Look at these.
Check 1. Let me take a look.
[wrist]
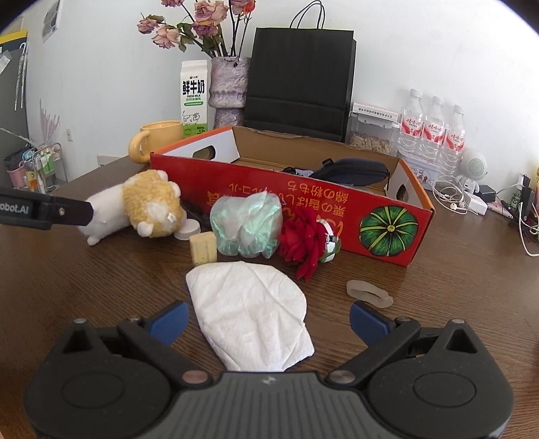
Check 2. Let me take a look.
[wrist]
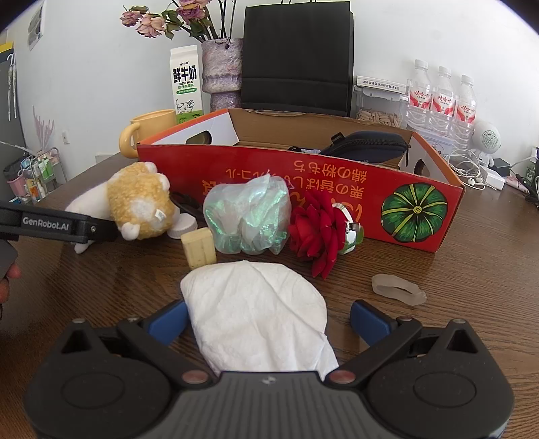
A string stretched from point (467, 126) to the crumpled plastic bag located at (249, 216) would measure 58.9 centimetres.
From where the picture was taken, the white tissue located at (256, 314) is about 14.1 centimetres away.
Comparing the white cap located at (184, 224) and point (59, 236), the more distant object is the white cap located at (184, 224).
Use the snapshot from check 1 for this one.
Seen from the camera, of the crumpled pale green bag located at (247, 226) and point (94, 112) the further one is point (94, 112).
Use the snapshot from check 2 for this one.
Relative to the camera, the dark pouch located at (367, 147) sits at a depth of 21.9 centimetres.
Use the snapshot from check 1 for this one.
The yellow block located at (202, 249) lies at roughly 20.6 centimetres from the camera.
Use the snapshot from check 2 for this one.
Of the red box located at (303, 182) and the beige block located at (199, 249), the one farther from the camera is the red box.
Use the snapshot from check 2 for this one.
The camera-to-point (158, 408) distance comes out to 4.2 centimetres.
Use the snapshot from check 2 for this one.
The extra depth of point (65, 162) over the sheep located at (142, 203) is 102.9 centimetres.
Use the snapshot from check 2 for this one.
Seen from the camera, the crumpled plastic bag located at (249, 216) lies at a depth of 16.2 centimetres.
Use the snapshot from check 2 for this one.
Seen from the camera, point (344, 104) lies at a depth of 45.5 centimetres.
